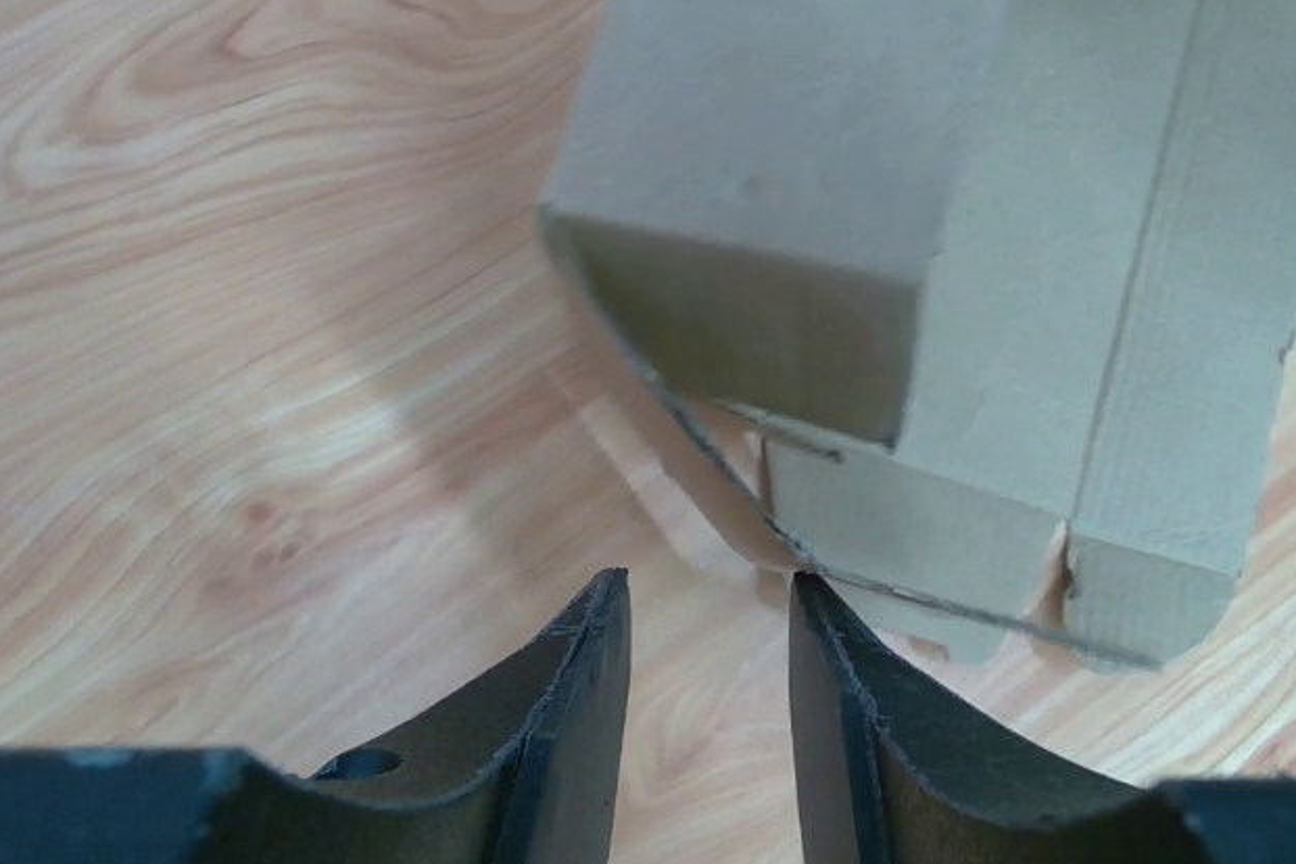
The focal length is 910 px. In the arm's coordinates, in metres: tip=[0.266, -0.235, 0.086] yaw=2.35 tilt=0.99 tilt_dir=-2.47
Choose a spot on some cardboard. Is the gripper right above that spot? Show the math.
Cardboard: pixel (936, 201)
Going straight down, the gripper lands at: (658, 584)
Error right in the image ≈ 0.017 m
Error up in the image ≈ 0.046 m
Image right, in the arm's axes = (cos(yaw), sin(yaw)) = (cos(2.35), sin(2.35)) = (-0.703, 0.711)
Image up, in the arm's axes = (-sin(yaw), cos(yaw)) = (-0.711, -0.703)
Move = error right × image right + error up × image up = 0.017 × (-0.703, 0.711) + 0.046 × (-0.711, -0.703) = (-0.045, -0.020) m
New position = tip + move = (0.266, -0.235) + (-0.045, -0.020) = (0.221, -0.255) m
Distance to move = √((-0.045)² + (-0.020)²) = 0.049 m
Lined up (within 0.02 m)? 0.049 ≥ 0.02, so no
